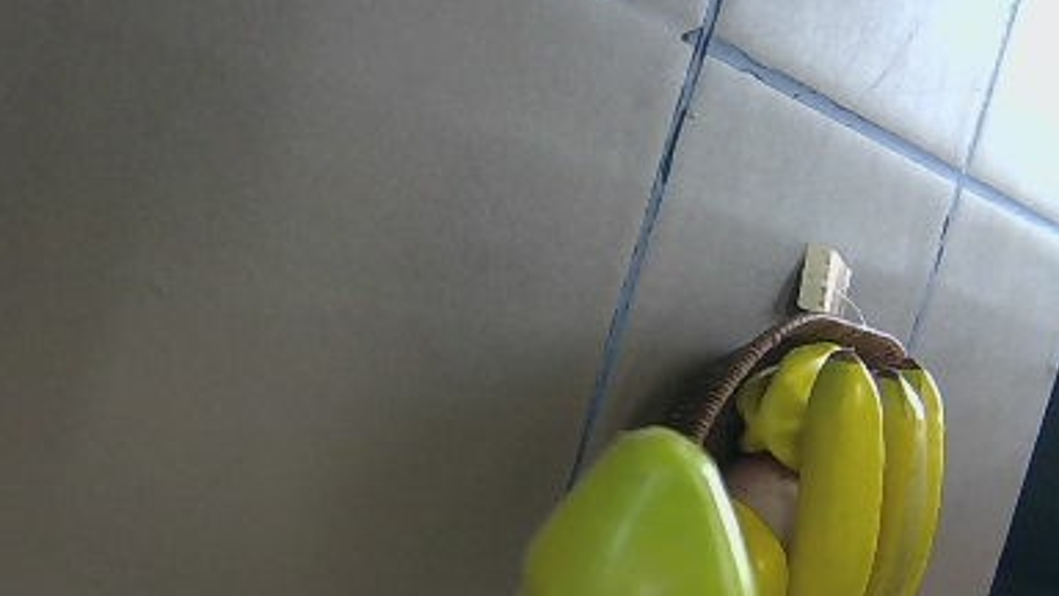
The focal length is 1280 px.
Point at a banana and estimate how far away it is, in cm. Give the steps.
Pixel: (834, 544)
Opposite edges: (798, 504), (877, 516)
Size in pixels = √((877 - 798)² + (516 - 504)²) = 80 px
Physical size ≈ 4.0 cm
Depth = focal length · physical size / size in pixels = 1280 · 4.0 / 80 = 64.0 cm
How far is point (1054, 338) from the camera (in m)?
1.218
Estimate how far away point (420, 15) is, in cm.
49.4
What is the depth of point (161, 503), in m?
0.457
